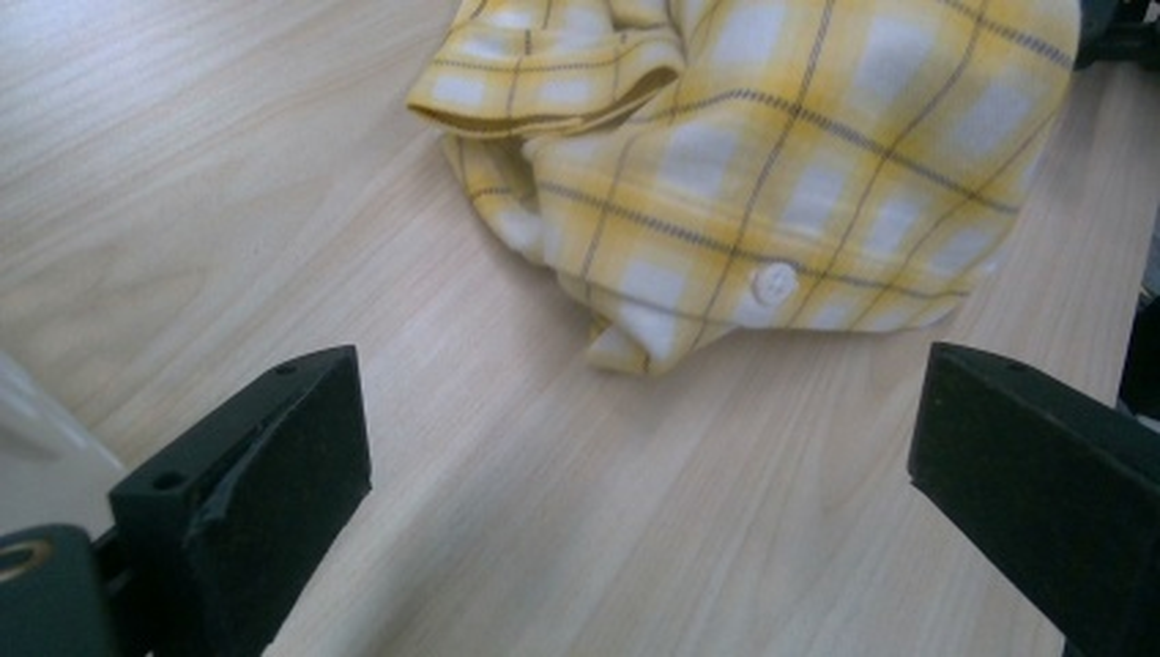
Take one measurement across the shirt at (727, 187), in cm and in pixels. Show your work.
True size ~ 14.4 cm
Edges: (463, 187), (1024, 187)
Apparent size = 1024 - 463 = 561 px
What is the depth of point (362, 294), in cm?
15.9
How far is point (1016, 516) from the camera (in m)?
0.074
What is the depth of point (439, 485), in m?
0.142
